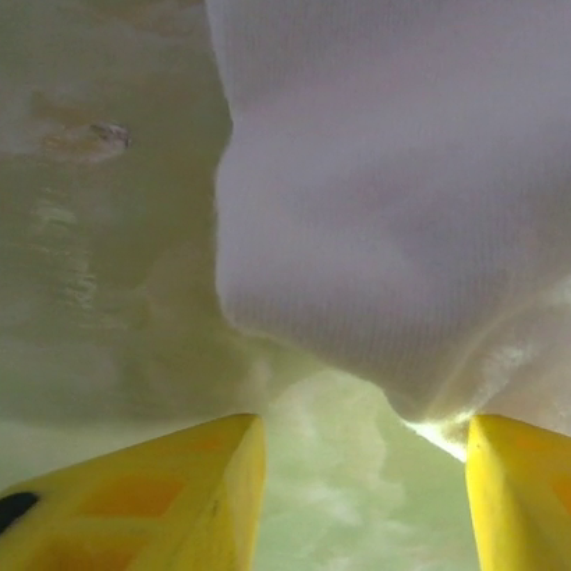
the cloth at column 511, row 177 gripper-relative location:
21 mm right, 41 mm up, 5 mm forward
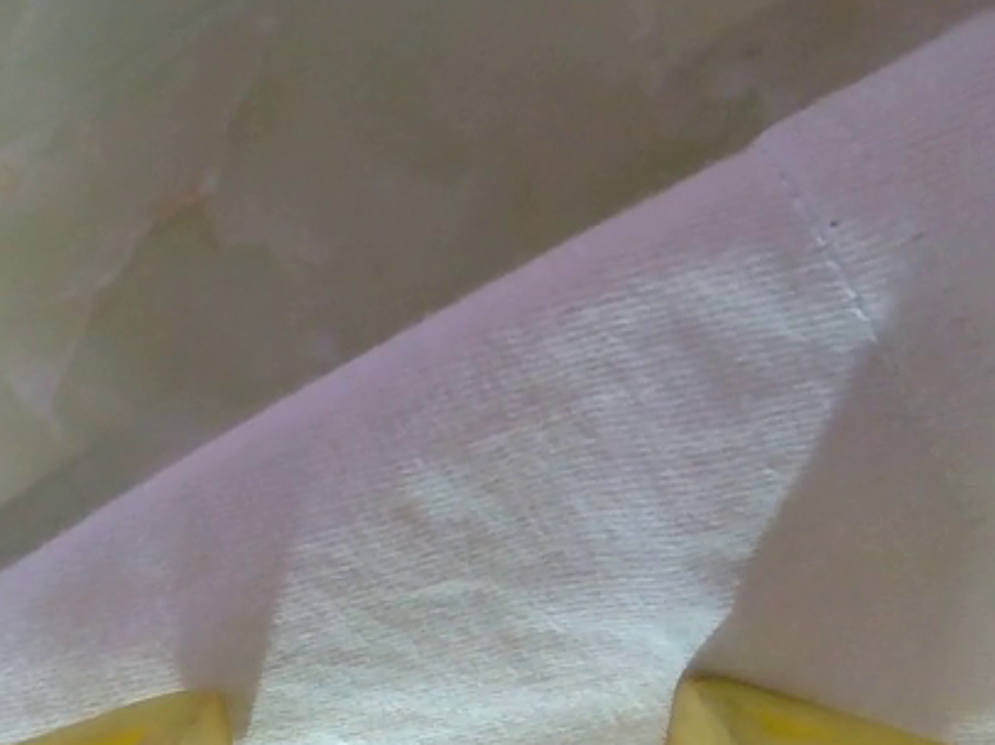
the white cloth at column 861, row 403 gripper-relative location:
36 mm right, 33 mm up, 6 mm forward
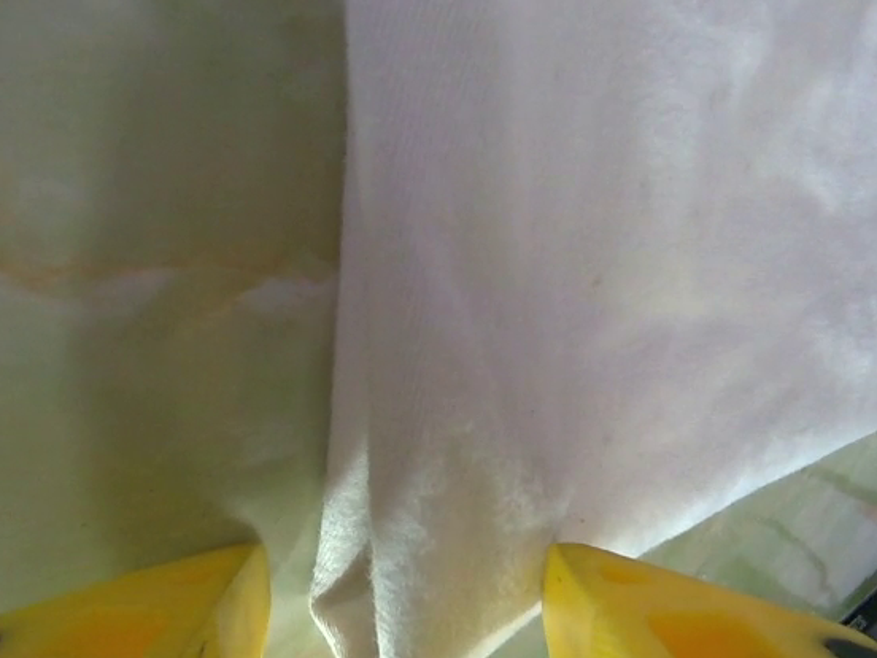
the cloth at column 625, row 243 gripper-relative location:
35 mm right, 37 mm up, 26 mm forward
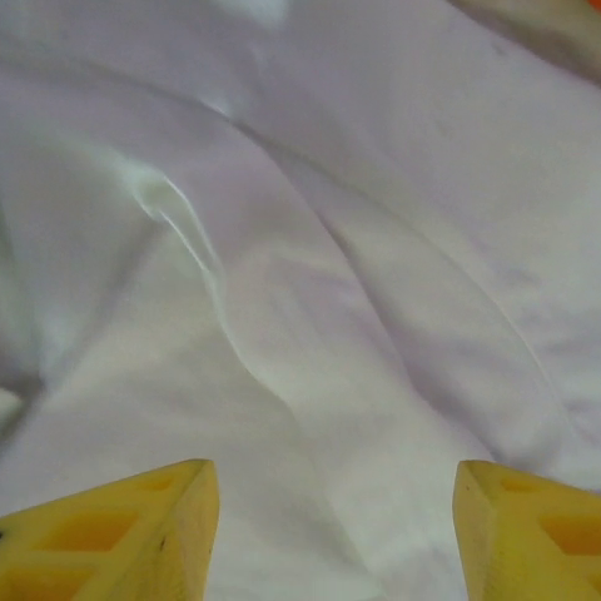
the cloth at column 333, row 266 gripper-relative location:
1 mm left, 8 mm up, 69 mm forward
